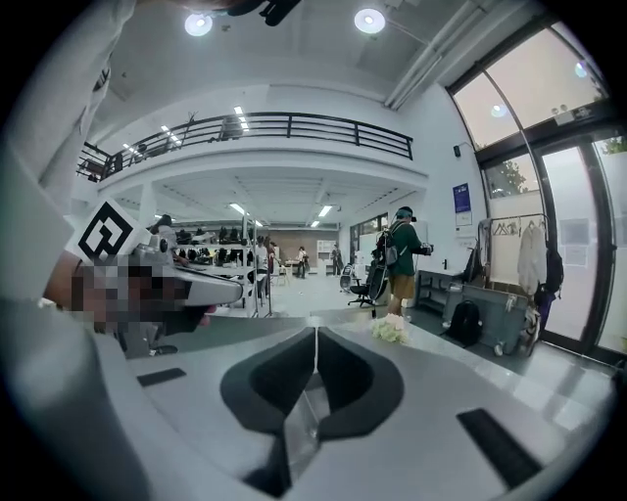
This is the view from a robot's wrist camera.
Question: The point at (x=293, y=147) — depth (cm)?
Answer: 198.4cm

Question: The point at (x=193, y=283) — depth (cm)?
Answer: 12.9cm

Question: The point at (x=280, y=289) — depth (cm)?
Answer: 489.3cm

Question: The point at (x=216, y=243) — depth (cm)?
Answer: 228.5cm

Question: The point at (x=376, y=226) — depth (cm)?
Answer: 482.9cm

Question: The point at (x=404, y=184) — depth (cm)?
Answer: 246.4cm

